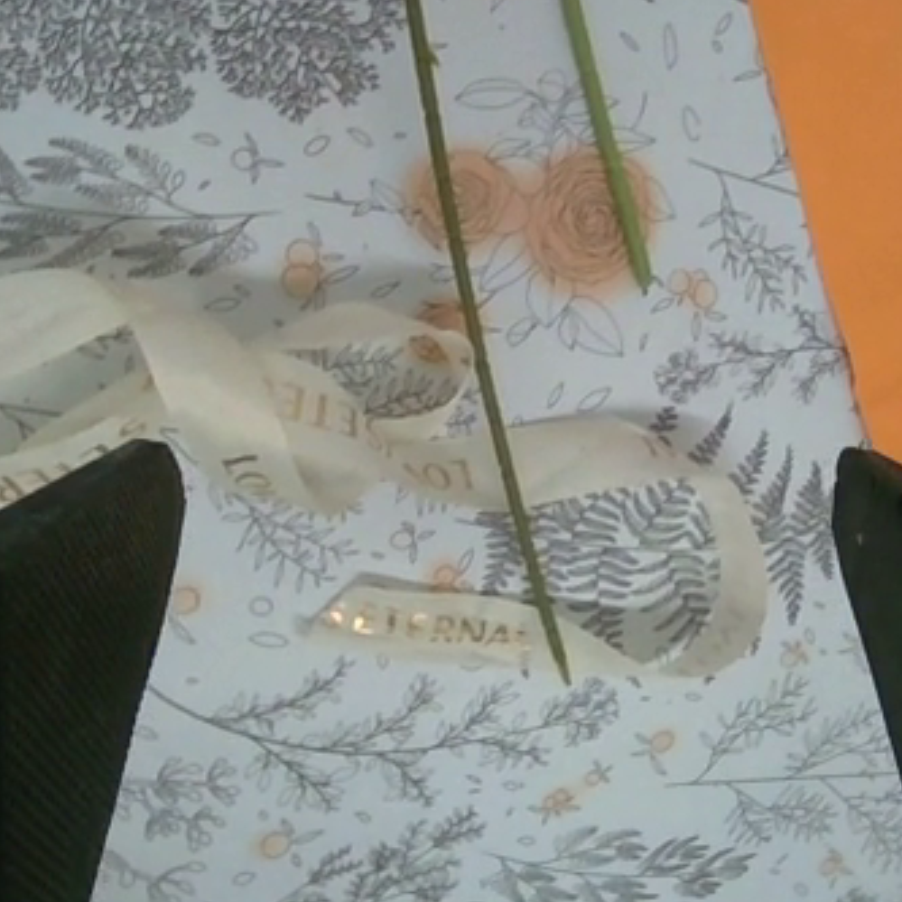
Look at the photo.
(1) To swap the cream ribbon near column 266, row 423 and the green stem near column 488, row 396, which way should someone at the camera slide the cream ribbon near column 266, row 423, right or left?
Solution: right
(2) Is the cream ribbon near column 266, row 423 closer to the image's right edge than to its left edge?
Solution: no
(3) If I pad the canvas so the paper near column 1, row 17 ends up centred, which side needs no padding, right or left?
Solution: right
